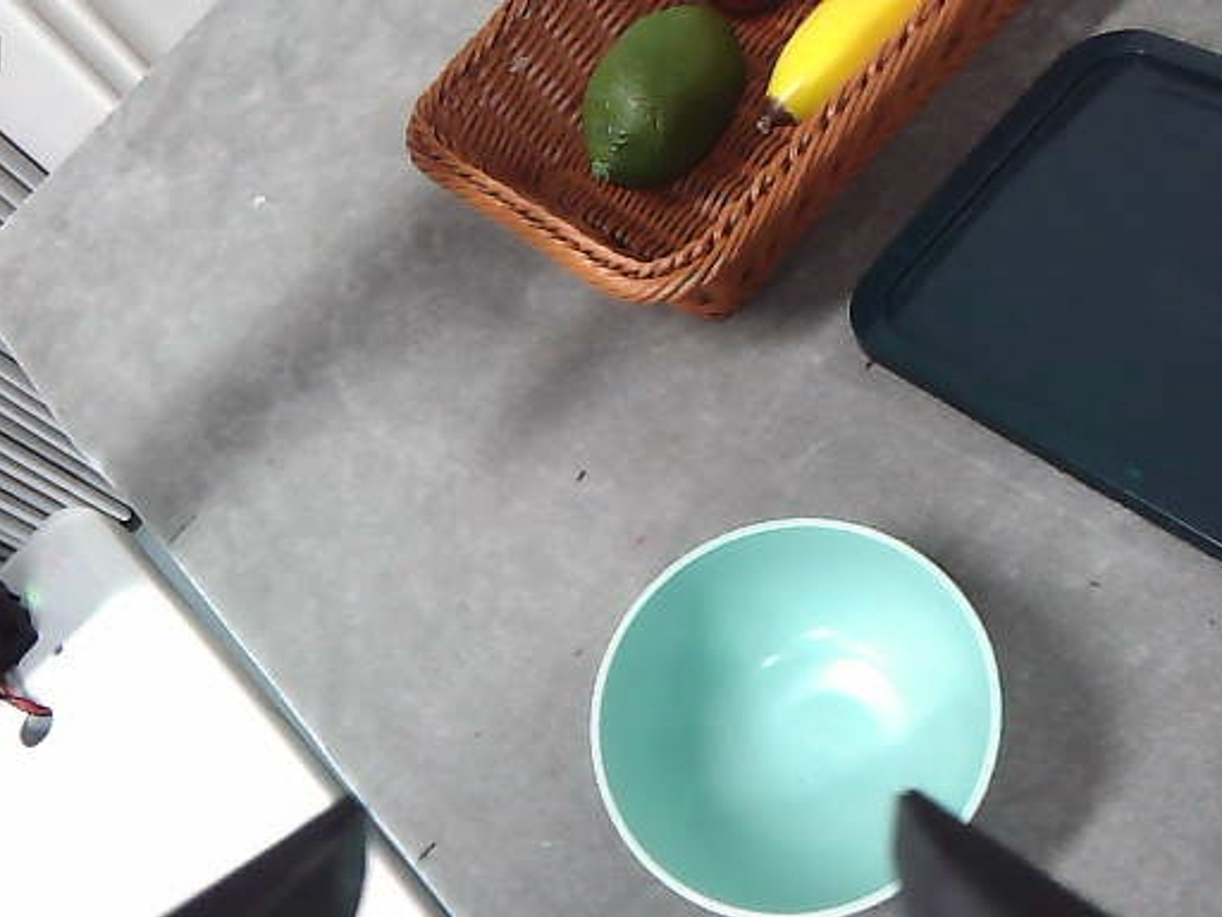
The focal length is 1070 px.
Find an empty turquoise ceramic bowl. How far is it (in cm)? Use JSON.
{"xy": [795, 719], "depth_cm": 35.8}
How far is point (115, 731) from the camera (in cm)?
48.4
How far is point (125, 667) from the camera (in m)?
0.498
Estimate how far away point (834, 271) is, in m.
0.432
